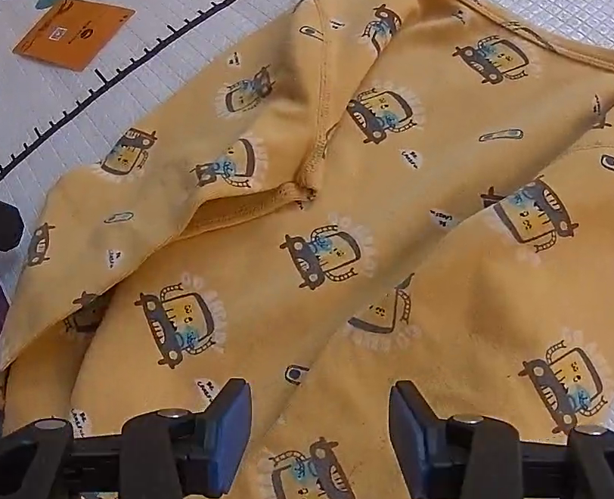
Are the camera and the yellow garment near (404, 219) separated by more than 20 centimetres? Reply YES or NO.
YES.
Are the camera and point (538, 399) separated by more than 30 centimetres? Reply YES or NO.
NO.
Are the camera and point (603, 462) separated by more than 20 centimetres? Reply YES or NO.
NO.
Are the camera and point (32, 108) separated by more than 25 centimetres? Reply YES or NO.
YES.
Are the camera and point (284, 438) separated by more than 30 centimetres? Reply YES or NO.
NO.
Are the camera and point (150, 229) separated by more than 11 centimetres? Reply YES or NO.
YES.
